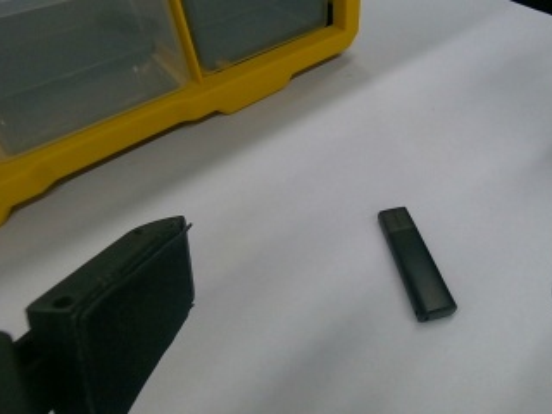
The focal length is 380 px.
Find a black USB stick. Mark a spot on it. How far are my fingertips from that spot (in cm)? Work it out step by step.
Where the fingertips would meet: at (363, 231), depth ≈ 11.4 cm
Black USB stick: at (414, 263), depth ≈ 17.7 cm
Forward = object depth - fingertip depth = 17.7 - 11.4 = 6.3 cm
Right of the fingertips ≈ 2.9 cm
Down from the fingertips ≈ 1.9 cm
Straight-line distance = sqrt(forward^2 + right^2 + down^2) = sqrt(6.3^2 + 2.9^2 + 1.9^2) = 7.2 cm
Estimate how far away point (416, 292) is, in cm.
16.7
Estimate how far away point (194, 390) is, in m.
0.147
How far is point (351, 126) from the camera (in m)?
0.253
